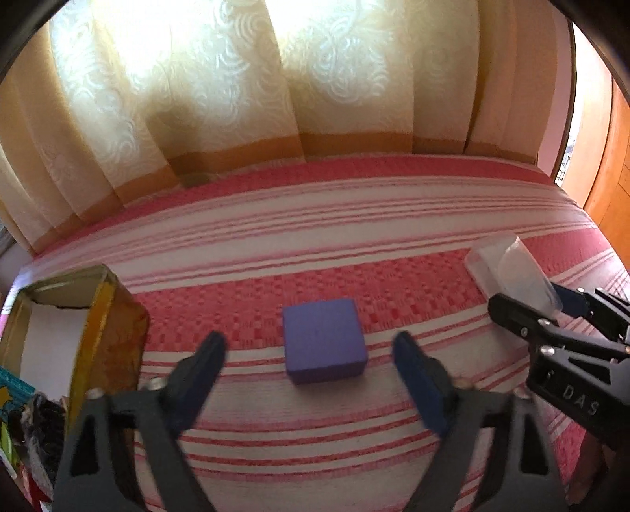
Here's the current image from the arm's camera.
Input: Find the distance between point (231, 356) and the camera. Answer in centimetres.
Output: about 12.7 cm
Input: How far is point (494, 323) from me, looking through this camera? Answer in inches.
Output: about 4.8 in
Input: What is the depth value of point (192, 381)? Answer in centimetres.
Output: about 7.2 cm
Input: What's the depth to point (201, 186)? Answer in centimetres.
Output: about 26.2 cm
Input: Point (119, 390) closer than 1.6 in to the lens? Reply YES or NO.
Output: NO
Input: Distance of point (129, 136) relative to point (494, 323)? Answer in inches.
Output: about 14.7 in
